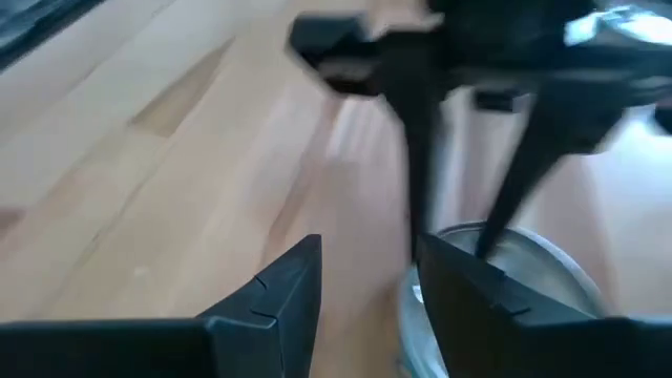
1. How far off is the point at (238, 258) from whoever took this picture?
Approximately 16.9 centimetres.
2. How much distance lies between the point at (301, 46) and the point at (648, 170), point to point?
Approximately 25.2 centimetres.
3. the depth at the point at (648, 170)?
Approximately 23.5 centimetres.
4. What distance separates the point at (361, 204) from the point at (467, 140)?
Approximately 9.5 centimetres.
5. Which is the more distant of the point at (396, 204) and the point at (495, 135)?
The point at (495, 135).
